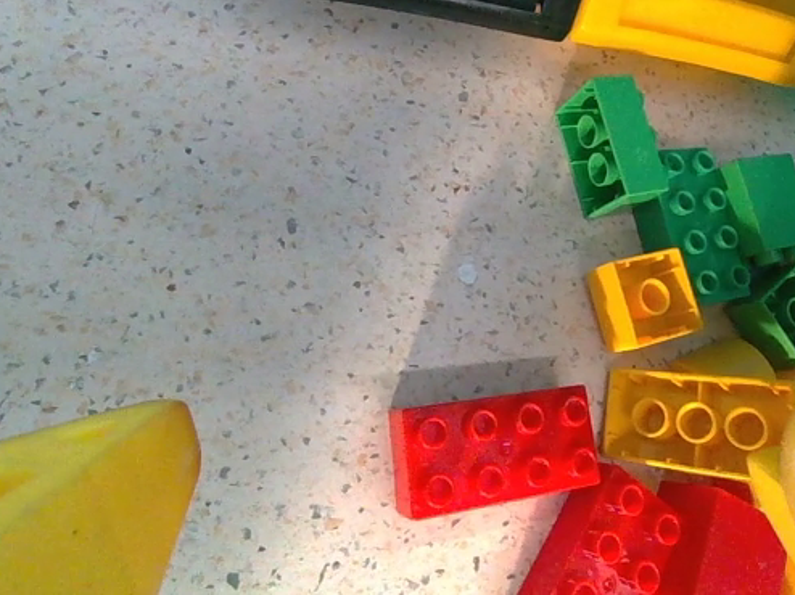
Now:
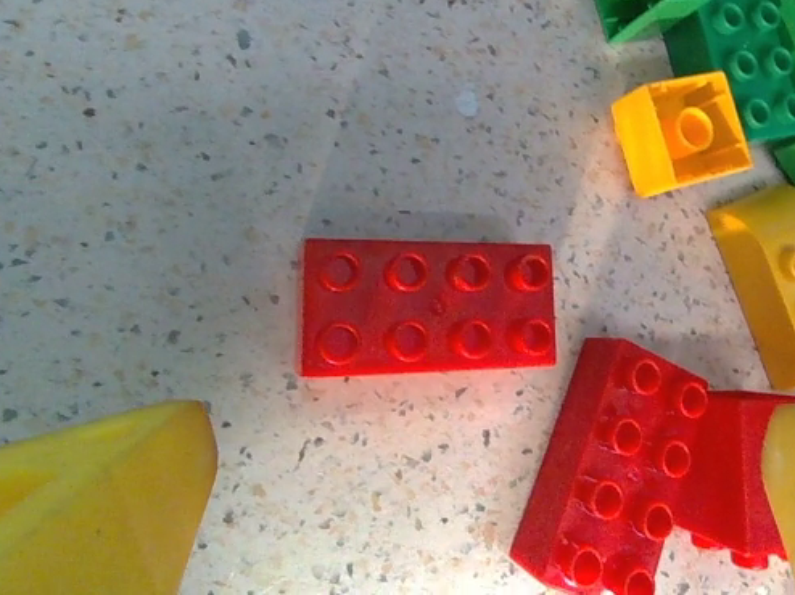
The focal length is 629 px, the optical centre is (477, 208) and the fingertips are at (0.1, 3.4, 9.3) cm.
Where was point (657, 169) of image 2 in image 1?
[622, 331]
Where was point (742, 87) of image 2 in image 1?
[694, 260]
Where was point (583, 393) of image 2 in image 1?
[575, 511]
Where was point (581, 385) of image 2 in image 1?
[574, 505]
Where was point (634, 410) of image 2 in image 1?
[618, 527]
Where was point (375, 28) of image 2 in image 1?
[395, 212]
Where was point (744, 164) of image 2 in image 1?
[696, 326]
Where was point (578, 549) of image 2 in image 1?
out of view
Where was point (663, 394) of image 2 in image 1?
[644, 518]
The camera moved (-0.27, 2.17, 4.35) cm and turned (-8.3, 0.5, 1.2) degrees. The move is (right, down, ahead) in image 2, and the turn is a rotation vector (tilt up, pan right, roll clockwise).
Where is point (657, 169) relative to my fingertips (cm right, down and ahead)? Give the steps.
Match in image 1: (622, 331)
Lens distortion: small
Without the rotation = (622, 331) rotated by (8.3, -0.5, -1.2) degrees = (615, 235)
Parallax in y = 235 - 169 = 66 px
Pixels from centre = 235 - 208 = 27 px
Depth = (focal length × move down - pixels from centre × move ahead) / parallax = (629 × 2.17 - 27 × 4.35) / 66 = (1364.93 - 117.45) / 66 = 1247.48 / 66 = 18.9 cm
Right of the camera = (x - centre x) × depth / focal length = (657 - 477) × 18.9 / 629 = 5.4 cm
Down from the camera = (y - centre y) × depth / focal length = (169 - 208) × 18.9 / 629 = -1.2 cm
Offset = (right, down, depth) - fingertips = (5.4, -1.2, 18.9) - (0.1, 3.4, 9.3) = (5.3, -4.6, 9.6) cm
Would closing now pinch that exact spot? no
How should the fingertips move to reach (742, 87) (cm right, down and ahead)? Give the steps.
Match in image 1: (694, 260)
Lens distortion: small
Without the rotation = (694, 260) rotated by (8.3, -0.5, -1.2) degrees = (688, 164)
Parallax in y = 164 - 87 = 77 px
Pixels from centre = 164 - 208 = -44 px
Depth = (focal length × move down - pixels from centre × move ahead) / parallax = (629 × 2.17 - (-44) × 4.35) / 77 = (1364.93 - (-191.4)) / 77 = 1556.33 / 77 = 20.2 cm
Right of the camera = (x - centre x) × depth / focal length = (742 - 477) × 20.2 / 629 = 8.5 cm
Down from the camera = (y - centre y) × depth / focal length = (87 - 208) × 20.2 / 629 = -3.9 cm
Offset = (right, down, depth) - fingertips = (8.5, -3.9, 20.2) - (0.1, 3.4, 9.3) = (8.4, -7.3, 10.9) cm
Would closing now pinch that exact spot? no
